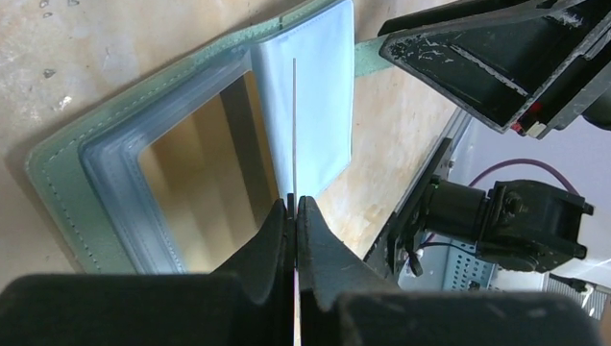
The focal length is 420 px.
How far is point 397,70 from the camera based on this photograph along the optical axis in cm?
31.5

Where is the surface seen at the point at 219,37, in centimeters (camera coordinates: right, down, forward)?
(-3.0, -4.8, 14.3)

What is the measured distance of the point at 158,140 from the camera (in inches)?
4.61

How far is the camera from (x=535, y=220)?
40.1cm

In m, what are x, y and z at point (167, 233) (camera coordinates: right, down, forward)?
(-0.043, 0.019, 0.130)

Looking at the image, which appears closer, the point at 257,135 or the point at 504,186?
the point at 257,135

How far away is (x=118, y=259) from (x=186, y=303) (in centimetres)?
10.4

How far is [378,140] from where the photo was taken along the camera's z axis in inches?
12.68

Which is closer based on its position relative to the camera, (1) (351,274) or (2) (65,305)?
(2) (65,305)

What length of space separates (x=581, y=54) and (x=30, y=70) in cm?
22.4

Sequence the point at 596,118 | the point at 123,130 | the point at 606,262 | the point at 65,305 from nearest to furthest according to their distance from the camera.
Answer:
the point at 65,305
the point at 123,130
the point at 596,118
the point at 606,262

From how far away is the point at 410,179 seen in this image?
440 millimetres

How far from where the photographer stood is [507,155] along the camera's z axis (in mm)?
724

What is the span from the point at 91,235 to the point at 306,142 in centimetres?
10.3

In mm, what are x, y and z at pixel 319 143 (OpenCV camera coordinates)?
(7, -14, 203)

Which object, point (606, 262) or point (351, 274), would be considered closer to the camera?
point (351, 274)

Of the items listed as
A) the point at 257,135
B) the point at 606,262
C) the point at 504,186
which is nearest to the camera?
the point at 257,135

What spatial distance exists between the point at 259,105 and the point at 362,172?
6.58 inches

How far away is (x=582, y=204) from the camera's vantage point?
1.339 ft

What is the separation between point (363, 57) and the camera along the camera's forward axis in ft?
0.77

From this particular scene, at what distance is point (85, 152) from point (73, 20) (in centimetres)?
3.3

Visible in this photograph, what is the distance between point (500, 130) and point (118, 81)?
0.627 ft
